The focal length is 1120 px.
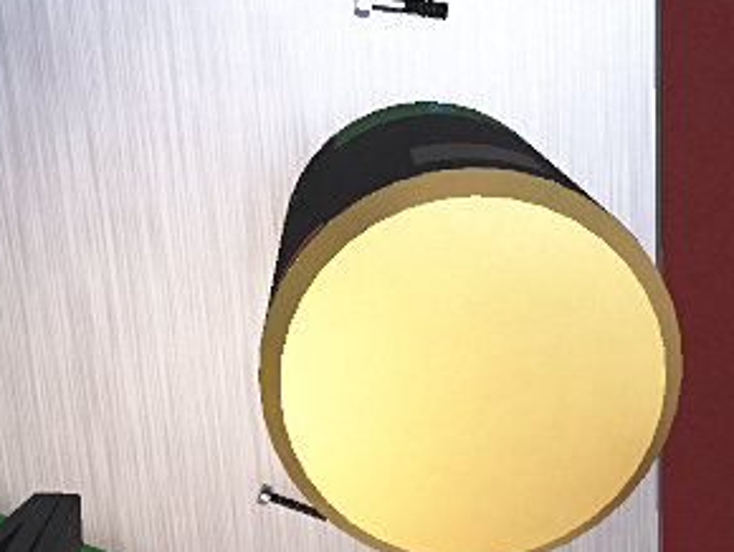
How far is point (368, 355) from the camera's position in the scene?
7.55 inches

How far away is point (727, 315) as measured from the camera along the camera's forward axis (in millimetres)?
1300

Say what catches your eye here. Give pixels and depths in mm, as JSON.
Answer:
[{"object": "bolt", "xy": [396, 3], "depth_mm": 278}, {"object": "can", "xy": [461, 343], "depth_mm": 192}]

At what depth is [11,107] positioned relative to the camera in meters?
0.288

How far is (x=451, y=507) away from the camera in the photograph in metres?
0.200

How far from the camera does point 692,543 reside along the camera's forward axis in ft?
4.507

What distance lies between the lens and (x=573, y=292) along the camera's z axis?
0.623 ft

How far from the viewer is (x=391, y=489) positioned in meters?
0.198
